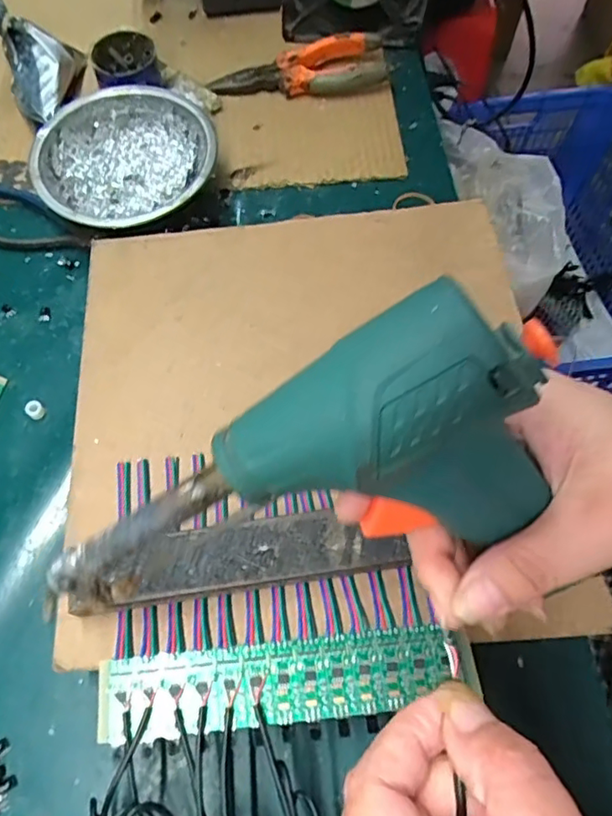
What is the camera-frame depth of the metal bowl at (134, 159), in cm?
40.9
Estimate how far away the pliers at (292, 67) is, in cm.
46.7
